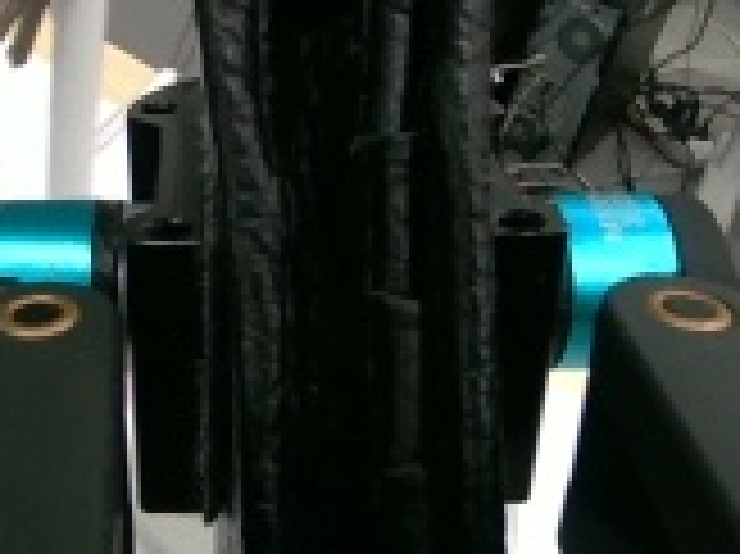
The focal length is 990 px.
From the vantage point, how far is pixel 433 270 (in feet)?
0.255

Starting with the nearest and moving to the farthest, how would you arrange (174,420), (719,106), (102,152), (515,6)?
(174,420) < (102,152) < (515,6) < (719,106)

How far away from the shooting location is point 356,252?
79mm

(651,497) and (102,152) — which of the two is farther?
(102,152)

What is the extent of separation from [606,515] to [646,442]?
1.2 centimetres

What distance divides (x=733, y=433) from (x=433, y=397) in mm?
20

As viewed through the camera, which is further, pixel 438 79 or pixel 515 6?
pixel 515 6

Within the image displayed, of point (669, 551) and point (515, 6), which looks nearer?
point (669, 551)

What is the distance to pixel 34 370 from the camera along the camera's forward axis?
0.069 metres

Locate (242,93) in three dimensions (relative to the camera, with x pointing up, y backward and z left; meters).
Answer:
(0.014, -0.076, 0.010)

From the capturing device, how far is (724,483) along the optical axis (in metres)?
0.066

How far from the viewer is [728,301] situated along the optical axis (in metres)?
0.084

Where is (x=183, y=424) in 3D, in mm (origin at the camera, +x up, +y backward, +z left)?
(-14, -91, 17)

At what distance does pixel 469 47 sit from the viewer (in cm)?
7.8

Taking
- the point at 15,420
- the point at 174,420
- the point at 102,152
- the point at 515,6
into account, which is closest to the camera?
the point at 15,420

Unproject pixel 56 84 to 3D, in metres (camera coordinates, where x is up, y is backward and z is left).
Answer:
(0.075, -0.366, 0.121)

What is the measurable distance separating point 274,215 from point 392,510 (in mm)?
24

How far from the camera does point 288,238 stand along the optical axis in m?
0.078

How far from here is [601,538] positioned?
0.279 feet

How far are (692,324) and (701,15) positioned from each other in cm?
261.8

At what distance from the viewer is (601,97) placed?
5.937ft
